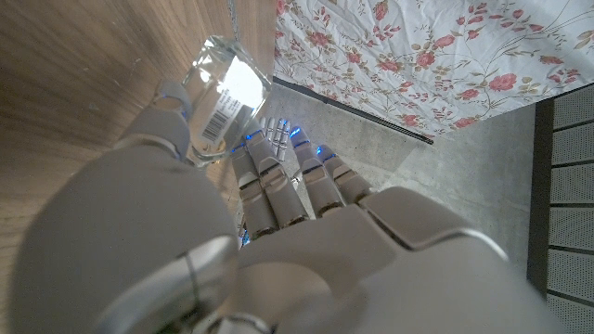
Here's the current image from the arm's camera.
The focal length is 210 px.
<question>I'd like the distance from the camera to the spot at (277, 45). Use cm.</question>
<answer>The spot at (277, 45) sits about 73.8 cm away.</answer>
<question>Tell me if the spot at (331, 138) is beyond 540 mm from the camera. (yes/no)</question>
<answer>yes</answer>
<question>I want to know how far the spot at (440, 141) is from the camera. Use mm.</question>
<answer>About 1112 mm.</answer>
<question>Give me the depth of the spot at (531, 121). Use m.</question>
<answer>That's 1.211 m.</answer>
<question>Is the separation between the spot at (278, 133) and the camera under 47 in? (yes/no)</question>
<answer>yes</answer>
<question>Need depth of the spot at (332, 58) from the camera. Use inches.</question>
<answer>I'd say 28.0 in.</answer>
